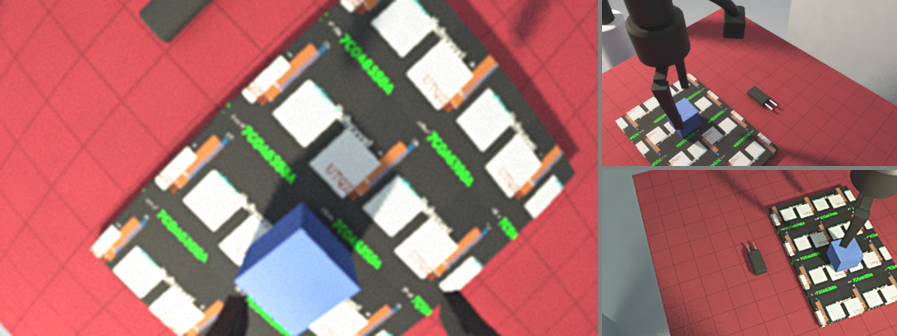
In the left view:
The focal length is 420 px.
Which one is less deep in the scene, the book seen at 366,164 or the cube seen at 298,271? the cube
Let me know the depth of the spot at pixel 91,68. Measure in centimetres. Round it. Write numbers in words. twenty-two centimetres
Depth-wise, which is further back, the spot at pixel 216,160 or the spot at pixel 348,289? the spot at pixel 216,160
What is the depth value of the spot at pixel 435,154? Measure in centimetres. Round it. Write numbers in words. twenty-one centimetres
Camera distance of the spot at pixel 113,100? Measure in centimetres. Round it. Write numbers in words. twenty-two centimetres
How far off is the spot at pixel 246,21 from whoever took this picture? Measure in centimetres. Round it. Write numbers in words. twenty-one centimetres
